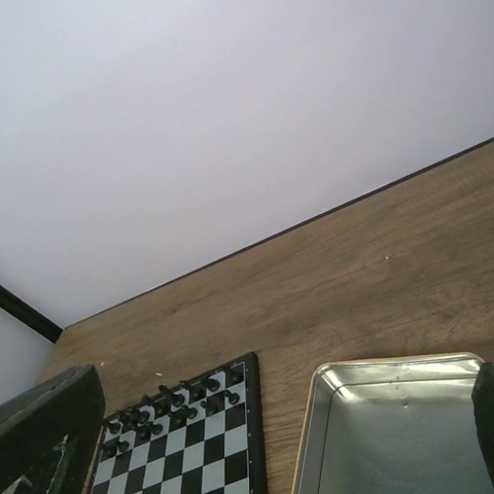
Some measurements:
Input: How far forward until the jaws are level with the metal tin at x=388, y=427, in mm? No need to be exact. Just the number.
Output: 233
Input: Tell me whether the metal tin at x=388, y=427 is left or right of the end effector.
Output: right
